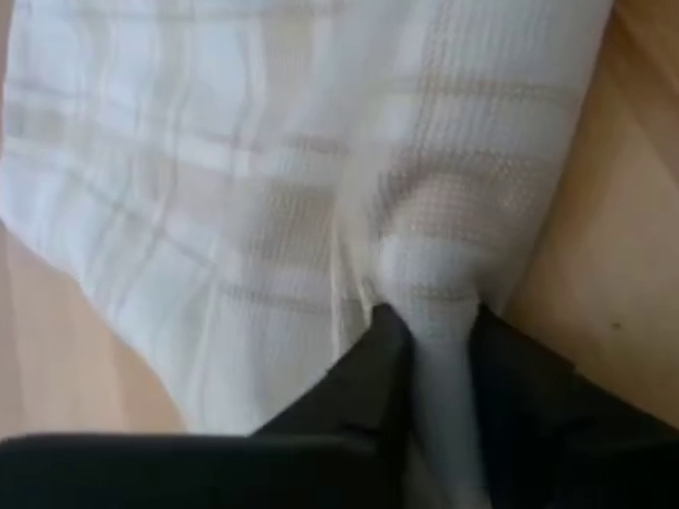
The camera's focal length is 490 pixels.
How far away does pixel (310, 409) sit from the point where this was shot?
around 6.4 centimeters
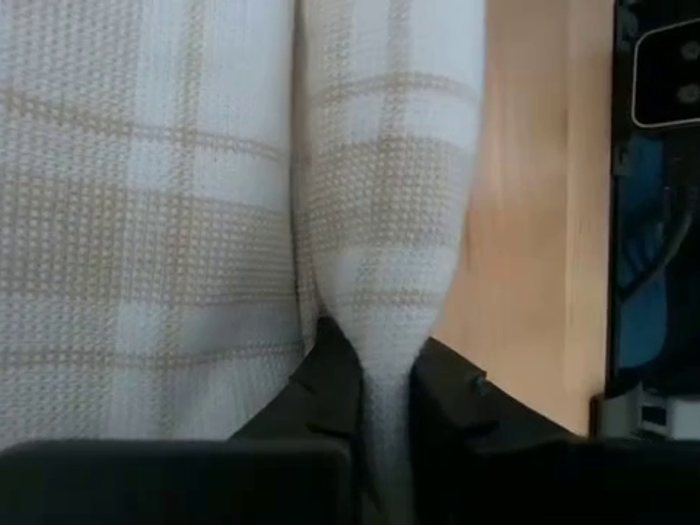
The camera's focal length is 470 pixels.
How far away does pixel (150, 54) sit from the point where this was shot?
around 9.2 centimeters
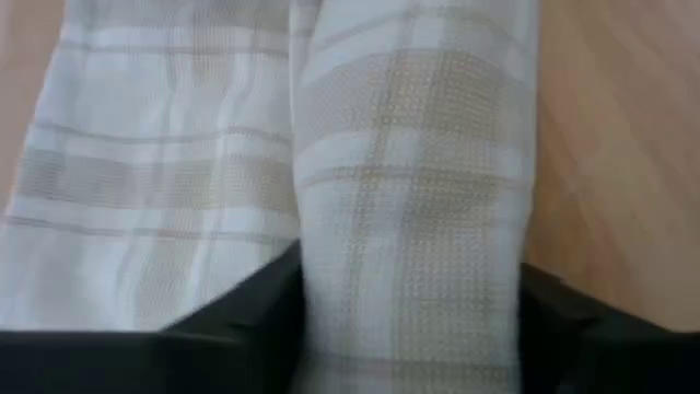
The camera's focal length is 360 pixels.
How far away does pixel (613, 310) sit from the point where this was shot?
around 6.4 centimeters
